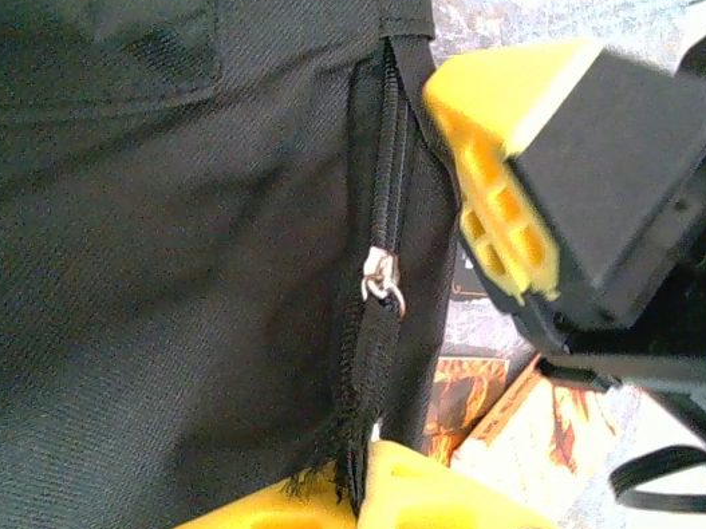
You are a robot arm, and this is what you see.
- Depth estimate for the spot at <642, 221>, please.
- Around 4.6 in
- Please report the distance between the lens and the spot at <572, 85>.
- Around 4.8 in
- Please tell me the depth of the spot at <290, 206> as seen from the camera.
- Around 5.3 in
- Looking from the camera, how much further away is the spot at <561, 504> than the spot at <287, 70>?
- Around 10.7 in
- Is the separation between the spot at <472, 296> and the camera under 30 in? Answer yes or no.
- Yes
